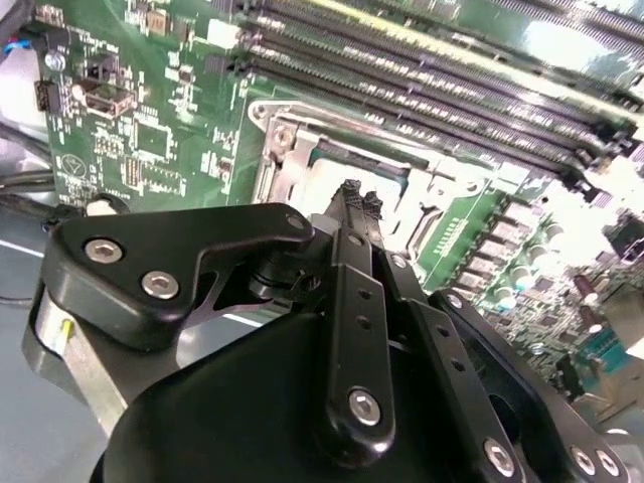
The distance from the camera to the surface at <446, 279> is 7.9 in.
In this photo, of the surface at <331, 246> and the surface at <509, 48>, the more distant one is the surface at <509, 48>.
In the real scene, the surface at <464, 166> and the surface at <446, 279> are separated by 2.5 in, point to point.
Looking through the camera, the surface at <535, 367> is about 9.1 in away.
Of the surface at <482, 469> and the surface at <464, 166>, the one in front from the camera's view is the surface at <482, 469>.
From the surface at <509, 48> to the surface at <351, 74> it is 2.2 in.
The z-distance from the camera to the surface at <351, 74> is 5.8 in.
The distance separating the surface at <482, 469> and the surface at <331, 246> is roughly 2.7 in.
